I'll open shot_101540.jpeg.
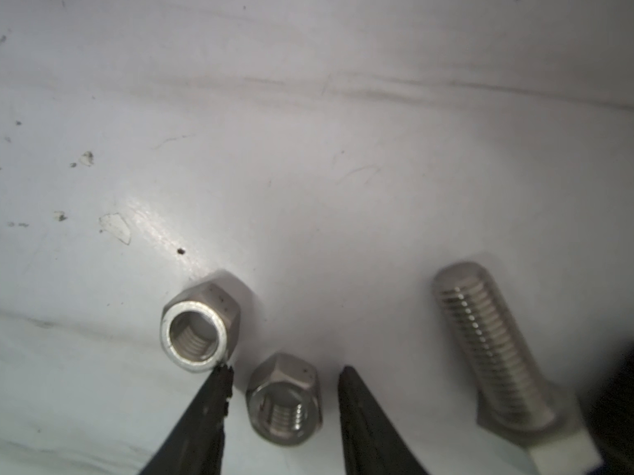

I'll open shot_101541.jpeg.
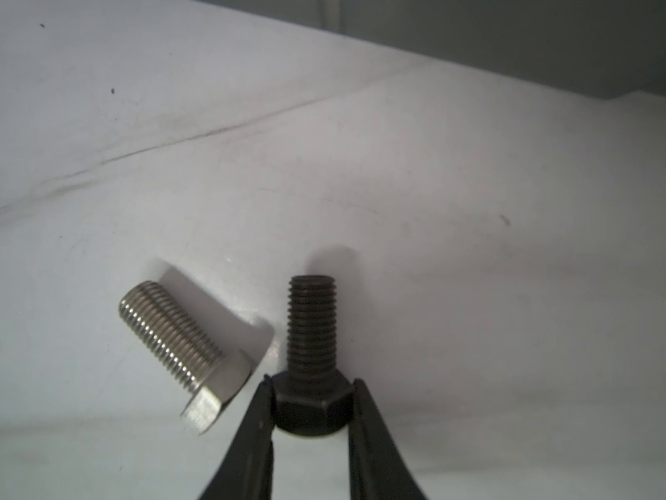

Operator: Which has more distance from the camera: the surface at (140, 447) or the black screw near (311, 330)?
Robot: surface at (140, 447)
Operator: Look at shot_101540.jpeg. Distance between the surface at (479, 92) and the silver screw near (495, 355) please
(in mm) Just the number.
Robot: 68
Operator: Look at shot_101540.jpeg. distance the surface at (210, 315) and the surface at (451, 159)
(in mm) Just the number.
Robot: 85
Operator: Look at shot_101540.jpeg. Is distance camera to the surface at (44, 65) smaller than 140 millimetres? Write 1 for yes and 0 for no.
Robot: 1
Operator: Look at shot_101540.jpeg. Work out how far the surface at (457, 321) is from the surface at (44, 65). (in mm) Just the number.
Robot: 152
